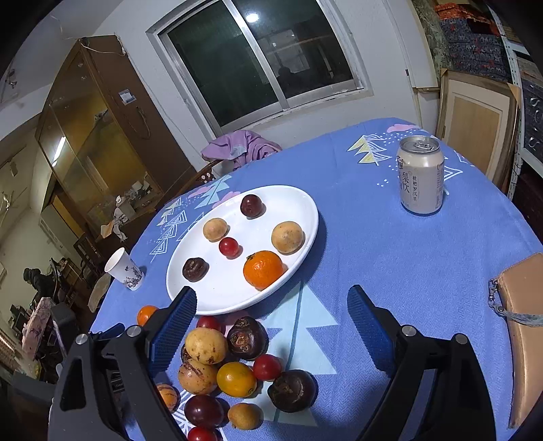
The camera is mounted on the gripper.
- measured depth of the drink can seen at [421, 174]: 188 mm
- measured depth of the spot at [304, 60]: 1010 mm
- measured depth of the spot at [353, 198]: 308 mm
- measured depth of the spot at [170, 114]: 1203 mm
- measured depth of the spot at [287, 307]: 224 mm
